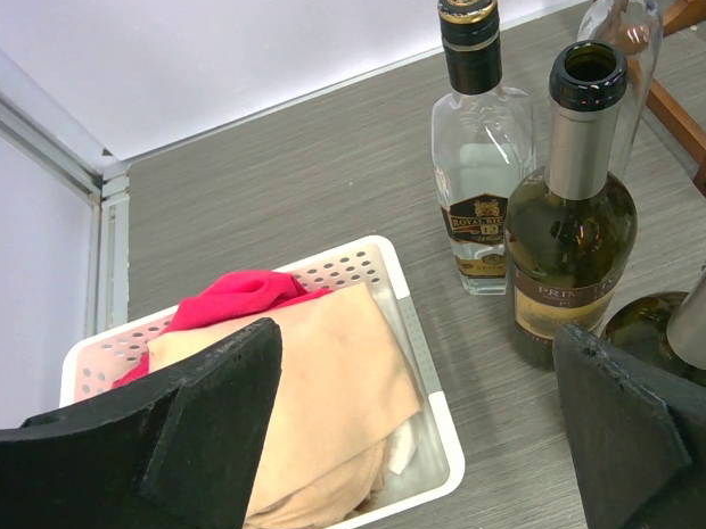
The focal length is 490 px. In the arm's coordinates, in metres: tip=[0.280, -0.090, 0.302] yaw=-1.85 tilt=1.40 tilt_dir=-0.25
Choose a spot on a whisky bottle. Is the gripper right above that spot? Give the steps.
Whisky bottle: pixel (481, 167)
Where the gripper would land: (482, 472)
Error right in the picture: about 0.022 m
Error up in the picture: about 0.145 m
Picture right, in the arm's axes = (cos(yaw), sin(yaw)) = (cos(-1.85), sin(-1.85)) = (-0.276, -0.961)
Picture up, in the arm's axes = (-sin(yaw), cos(yaw)) = (0.961, -0.276)
Move = error right * picture right + error up * picture up = 0.022 * (-0.276, -0.961) + 0.145 * (0.961, -0.276) = (0.133, -0.061) m
Target = tip + move = (0.280, -0.090) + (0.133, -0.061) = (0.413, -0.151) m
Distance to move = sqrt(0.133^2 + (-0.061)^2) = 0.146 m
Lined up (within 0.02 m)? 0.146 >= 0.02, so no
